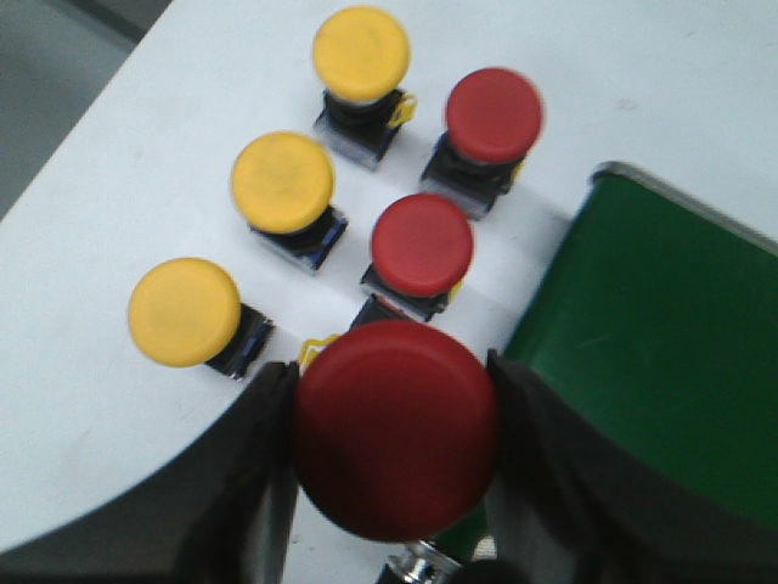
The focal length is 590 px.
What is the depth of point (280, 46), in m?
0.316
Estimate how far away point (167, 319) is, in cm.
20.6
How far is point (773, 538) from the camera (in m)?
0.065
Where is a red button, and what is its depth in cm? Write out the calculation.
Position in the image: (395, 404)
Opposite edges: (395, 321), (395, 540)
Apparent size = 540 - 321 = 219 px
Physical size ≈ 3.8 cm
Depth = focal length * physical size / apparent size = 590 * 3.8 / 219 = 10.2 cm
